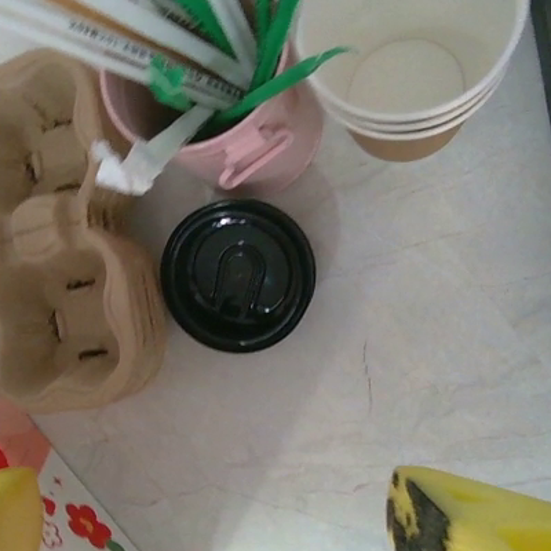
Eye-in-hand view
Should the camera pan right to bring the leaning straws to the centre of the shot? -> No
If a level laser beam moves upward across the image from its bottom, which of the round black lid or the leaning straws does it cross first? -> The round black lid
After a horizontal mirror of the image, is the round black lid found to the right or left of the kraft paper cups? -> Right
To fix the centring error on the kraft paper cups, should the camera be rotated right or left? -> Right
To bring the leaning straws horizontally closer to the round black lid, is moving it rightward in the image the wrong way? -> No
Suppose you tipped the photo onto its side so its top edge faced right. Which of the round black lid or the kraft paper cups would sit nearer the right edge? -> The kraft paper cups
